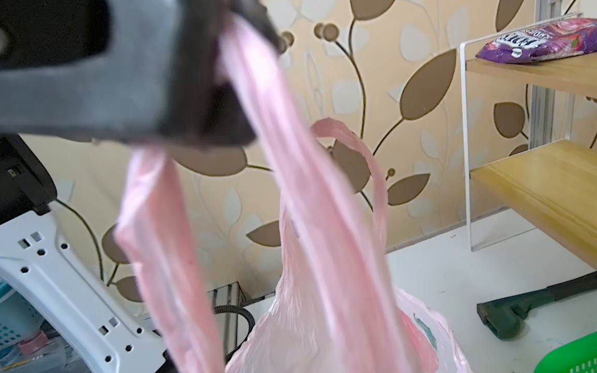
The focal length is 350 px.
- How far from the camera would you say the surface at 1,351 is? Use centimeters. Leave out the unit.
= 78.8
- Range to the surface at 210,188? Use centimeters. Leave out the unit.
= 68.4
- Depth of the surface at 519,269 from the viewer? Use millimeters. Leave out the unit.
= 547
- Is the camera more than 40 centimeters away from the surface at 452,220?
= yes
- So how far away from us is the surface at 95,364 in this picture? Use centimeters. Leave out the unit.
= 38.2
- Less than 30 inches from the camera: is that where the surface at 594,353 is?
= yes
